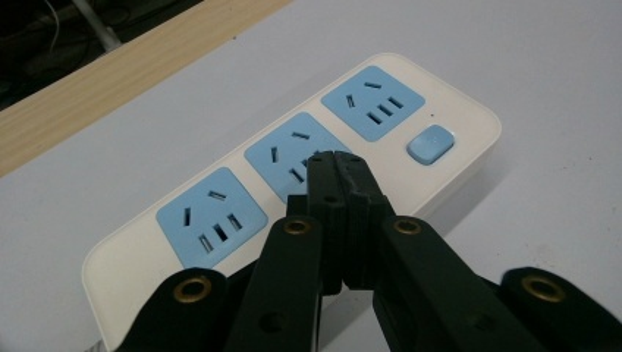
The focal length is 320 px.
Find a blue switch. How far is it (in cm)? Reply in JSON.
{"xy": [433, 143], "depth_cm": 12.5}
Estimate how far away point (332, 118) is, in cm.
13.9
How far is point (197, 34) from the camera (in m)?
0.260
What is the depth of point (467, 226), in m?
0.138
